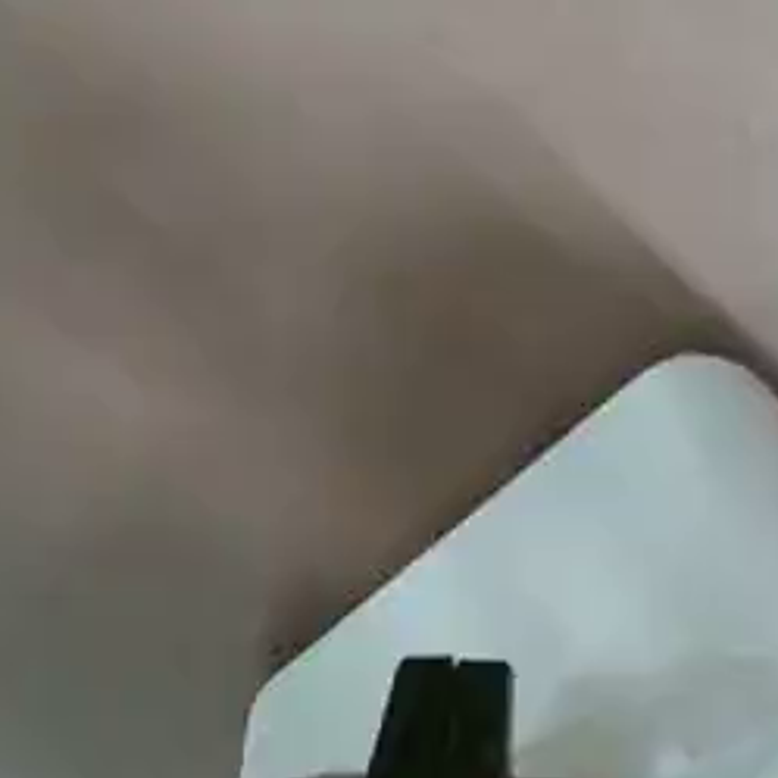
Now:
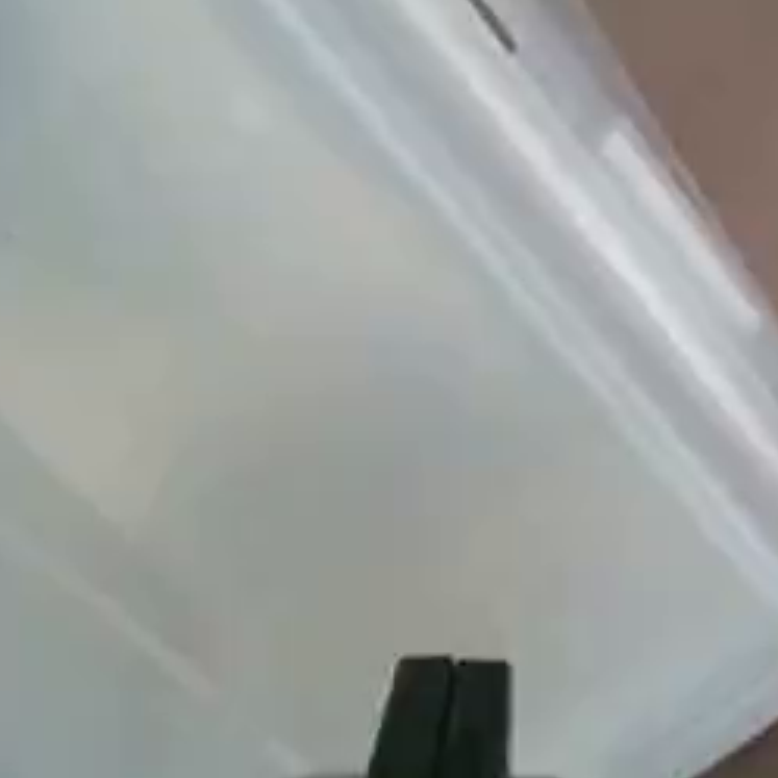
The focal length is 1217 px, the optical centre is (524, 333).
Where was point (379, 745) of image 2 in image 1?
on the gripper
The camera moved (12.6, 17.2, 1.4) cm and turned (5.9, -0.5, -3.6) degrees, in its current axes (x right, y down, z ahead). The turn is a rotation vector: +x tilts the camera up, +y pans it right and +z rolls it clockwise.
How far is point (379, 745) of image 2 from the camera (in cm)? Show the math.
In image 1: it moves with the camera, so can't triangulate
Estimated depth ≈ 12.7 cm
